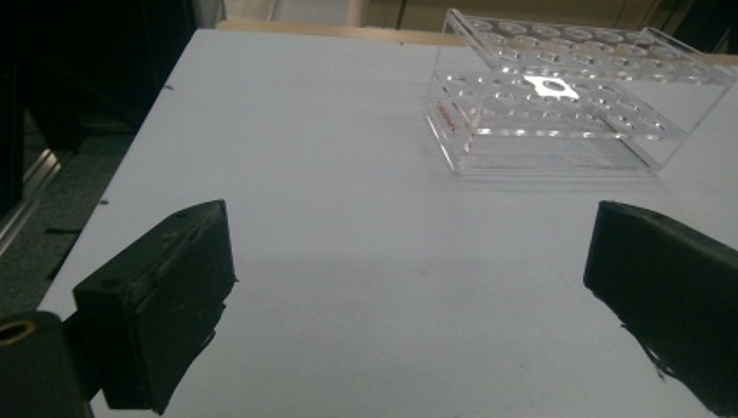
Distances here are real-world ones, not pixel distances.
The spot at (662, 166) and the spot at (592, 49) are 0.12 m apart.
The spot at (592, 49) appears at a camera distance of 0.20 m.
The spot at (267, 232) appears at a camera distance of 0.18 m.
